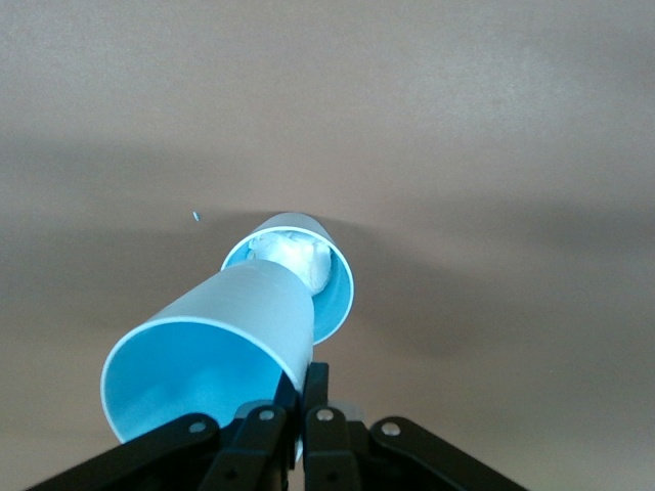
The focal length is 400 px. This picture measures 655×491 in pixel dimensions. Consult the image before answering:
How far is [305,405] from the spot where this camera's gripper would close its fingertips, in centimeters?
3.6

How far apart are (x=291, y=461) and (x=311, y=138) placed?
20.9 cm

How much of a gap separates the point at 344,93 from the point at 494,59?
0.342 feet

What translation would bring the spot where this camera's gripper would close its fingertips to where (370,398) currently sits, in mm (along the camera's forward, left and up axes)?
(182, -46, -68)

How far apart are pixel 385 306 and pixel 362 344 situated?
38mm

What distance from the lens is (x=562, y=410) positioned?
360mm

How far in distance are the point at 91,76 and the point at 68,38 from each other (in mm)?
25

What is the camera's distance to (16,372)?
0.325m

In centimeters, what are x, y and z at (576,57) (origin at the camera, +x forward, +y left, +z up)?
(26.8, -16.8, 13.1)

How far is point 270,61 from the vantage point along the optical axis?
261 mm

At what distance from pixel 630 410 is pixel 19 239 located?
536 mm

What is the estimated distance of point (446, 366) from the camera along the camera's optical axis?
1.115 feet

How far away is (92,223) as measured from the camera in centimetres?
28.9

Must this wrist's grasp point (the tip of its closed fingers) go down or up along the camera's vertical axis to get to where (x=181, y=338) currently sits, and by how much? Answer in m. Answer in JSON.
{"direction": "up", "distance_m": 0.019}

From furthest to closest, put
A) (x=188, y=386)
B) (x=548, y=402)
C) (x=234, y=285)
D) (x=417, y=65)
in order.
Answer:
(x=548, y=402)
(x=417, y=65)
(x=188, y=386)
(x=234, y=285)

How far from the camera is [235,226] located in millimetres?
294

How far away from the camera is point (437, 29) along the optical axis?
25.9cm

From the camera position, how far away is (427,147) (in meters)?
0.283

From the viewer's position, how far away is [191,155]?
278 mm

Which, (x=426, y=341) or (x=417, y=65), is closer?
(x=417, y=65)

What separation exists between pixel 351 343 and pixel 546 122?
22.2 centimetres

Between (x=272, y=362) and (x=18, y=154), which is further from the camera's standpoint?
(x=18, y=154)

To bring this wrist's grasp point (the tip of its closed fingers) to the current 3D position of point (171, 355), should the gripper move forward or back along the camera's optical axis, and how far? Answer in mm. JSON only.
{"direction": "forward", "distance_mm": 19}

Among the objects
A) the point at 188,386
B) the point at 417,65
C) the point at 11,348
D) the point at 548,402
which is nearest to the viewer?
the point at 188,386

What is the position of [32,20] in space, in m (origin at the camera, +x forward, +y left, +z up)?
(0.249, 0.188, 0.144)

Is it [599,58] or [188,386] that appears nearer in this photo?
[188,386]

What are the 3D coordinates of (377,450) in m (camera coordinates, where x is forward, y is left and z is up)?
(0.108, -0.013, -0.055)
